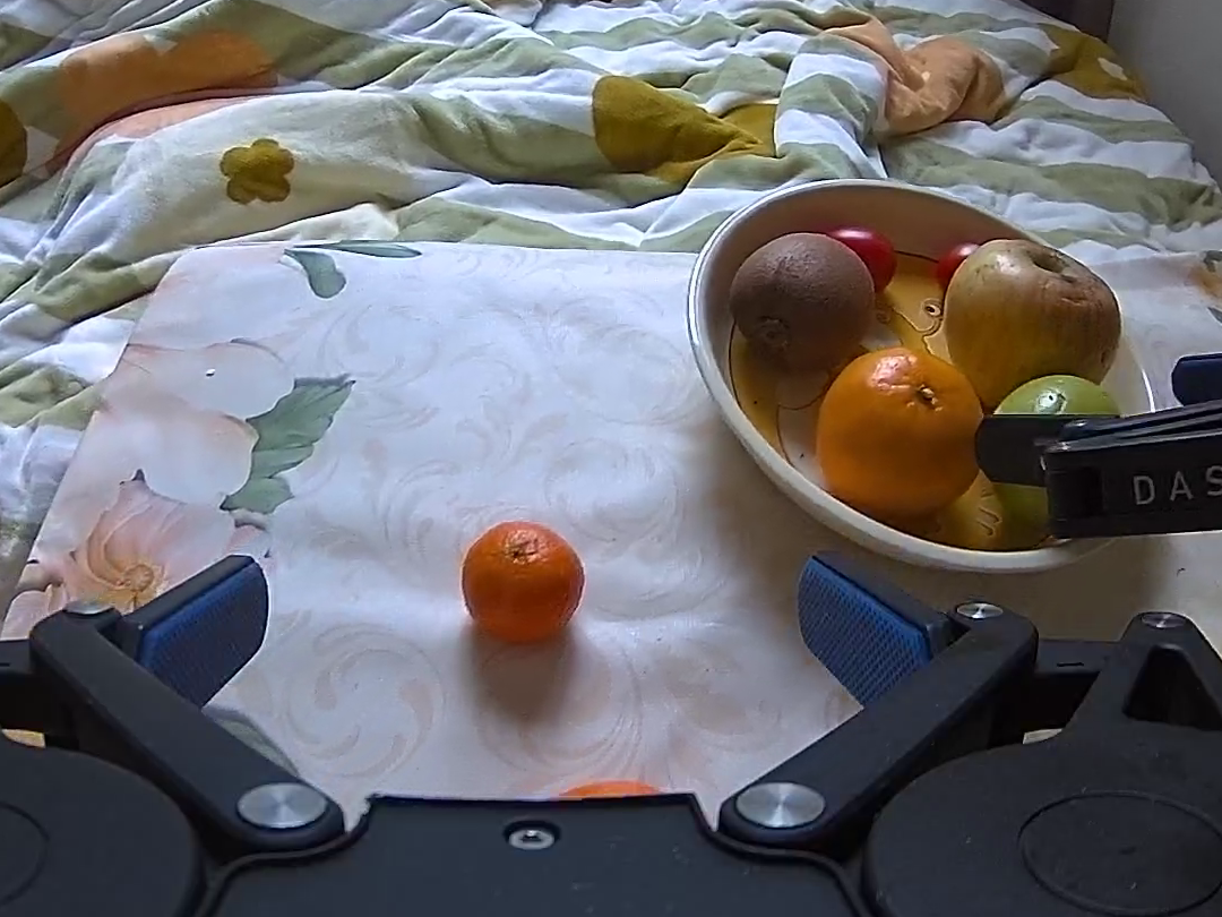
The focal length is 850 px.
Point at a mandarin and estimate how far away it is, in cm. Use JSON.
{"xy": [522, 583], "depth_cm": 23.5}
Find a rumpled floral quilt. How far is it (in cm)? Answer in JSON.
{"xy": [329, 68], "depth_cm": 82.5}
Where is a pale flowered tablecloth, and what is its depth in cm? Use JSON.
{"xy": [442, 396], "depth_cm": 31.5}
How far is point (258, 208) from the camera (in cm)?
67.7
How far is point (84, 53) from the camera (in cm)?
74.9
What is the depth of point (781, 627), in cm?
24.9
